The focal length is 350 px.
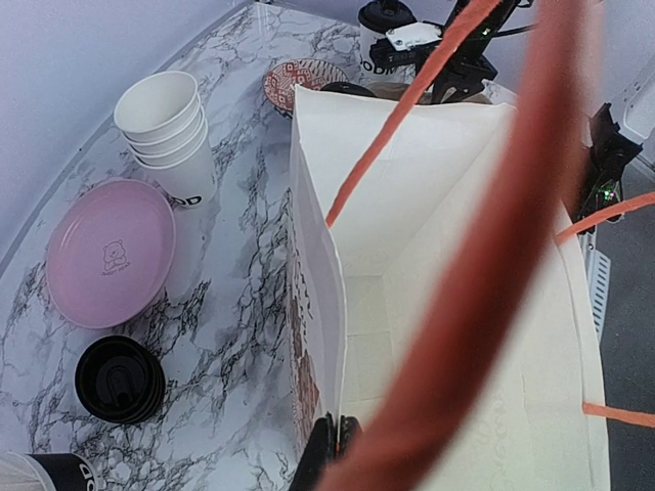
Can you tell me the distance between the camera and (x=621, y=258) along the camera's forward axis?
0.435 meters

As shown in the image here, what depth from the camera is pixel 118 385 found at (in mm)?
288

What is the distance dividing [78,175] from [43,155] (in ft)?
0.235

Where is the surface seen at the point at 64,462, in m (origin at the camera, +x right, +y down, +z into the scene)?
(-0.289, 0.226, 0.245)

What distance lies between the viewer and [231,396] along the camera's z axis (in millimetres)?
337

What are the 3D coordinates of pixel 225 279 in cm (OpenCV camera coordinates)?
(-12.5, 3.1, 38.4)

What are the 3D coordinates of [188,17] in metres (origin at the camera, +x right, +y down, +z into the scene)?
(-0.282, -0.456, 0.525)

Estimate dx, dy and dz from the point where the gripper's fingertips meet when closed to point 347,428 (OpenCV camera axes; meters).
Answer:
(0.003, -0.007, -0.010)

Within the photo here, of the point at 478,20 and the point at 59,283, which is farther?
the point at 59,283

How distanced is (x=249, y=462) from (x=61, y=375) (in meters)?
0.261

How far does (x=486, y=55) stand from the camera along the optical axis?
58.2 centimetres

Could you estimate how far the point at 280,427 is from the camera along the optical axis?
0.329m

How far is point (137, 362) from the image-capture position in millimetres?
310

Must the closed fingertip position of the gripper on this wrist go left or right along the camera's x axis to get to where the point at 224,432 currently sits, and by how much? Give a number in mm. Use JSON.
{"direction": "left", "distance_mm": 117}

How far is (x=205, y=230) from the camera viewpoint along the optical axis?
1.330 ft

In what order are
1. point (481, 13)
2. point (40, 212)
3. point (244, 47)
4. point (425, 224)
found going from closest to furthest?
point (425, 224), point (481, 13), point (40, 212), point (244, 47)

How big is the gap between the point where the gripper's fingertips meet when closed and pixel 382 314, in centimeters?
21.8

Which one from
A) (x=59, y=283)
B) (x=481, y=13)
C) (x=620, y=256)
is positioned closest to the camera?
(x=481, y=13)

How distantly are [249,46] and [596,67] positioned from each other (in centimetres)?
66.6

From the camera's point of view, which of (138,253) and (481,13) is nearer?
(481,13)

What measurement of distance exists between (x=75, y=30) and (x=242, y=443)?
59.6cm

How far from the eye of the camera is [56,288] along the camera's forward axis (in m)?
0.340

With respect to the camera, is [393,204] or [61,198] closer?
[393,204]

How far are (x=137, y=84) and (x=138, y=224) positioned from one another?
18.2 centimetres

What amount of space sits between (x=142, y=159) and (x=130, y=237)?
0.131 metres

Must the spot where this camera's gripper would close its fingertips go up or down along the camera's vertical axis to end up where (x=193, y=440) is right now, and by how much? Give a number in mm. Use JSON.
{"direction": "down", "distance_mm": 150}

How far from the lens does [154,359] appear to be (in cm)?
31.7
